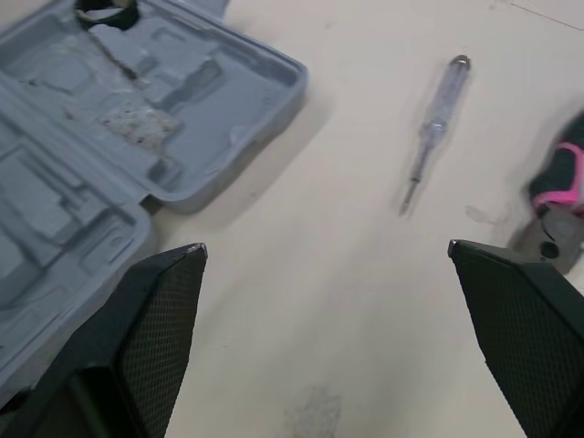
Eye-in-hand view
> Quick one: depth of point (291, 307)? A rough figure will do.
About 178 mm from the camera.
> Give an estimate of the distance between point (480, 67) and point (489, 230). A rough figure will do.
I get 132 mm.
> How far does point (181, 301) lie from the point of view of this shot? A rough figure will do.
About 82 mm.
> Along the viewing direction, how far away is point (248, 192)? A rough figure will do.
Depth: 205 mm.
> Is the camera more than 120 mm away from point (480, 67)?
yes
